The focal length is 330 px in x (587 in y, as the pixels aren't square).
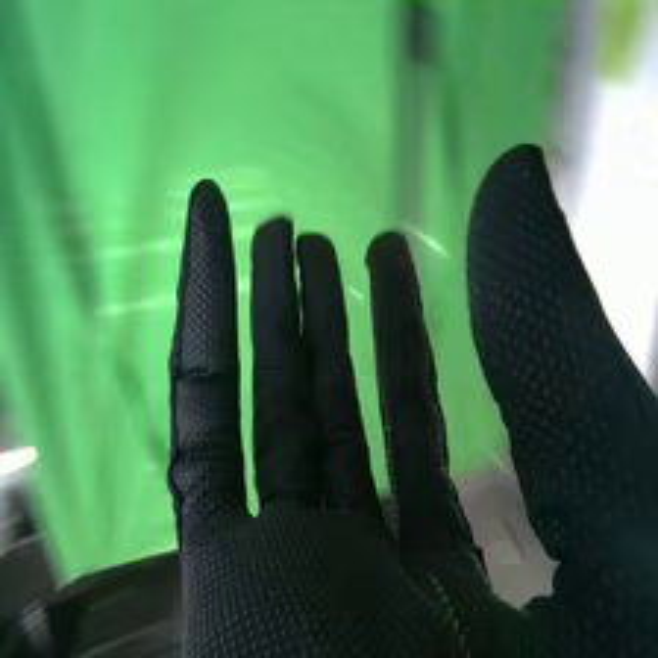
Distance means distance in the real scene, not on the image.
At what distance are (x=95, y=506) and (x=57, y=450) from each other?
154 mm

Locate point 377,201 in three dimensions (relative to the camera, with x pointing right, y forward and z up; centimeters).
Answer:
(16.6, 121.4, 25.9)

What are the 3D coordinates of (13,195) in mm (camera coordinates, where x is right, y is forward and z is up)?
(-907, 937, 211)

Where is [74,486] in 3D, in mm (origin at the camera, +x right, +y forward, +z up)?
(-855, 1092, -298)

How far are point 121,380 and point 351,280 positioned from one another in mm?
803

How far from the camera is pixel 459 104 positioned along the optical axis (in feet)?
4.088

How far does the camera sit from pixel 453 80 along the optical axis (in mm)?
1230

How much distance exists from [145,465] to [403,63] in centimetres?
118.5

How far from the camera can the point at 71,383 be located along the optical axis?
3.439 feet

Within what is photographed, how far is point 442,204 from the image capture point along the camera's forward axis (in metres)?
1.314

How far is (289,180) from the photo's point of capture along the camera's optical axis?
3.610 feet

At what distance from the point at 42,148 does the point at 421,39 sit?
119.7 centimetres

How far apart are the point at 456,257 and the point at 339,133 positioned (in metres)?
0.582

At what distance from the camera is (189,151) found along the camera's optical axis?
3.389ft

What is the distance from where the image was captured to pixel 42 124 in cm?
93.2

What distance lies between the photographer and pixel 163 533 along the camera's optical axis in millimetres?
1177

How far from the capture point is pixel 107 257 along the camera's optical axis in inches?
40.41

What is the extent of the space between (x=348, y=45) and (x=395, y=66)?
182 millimetres
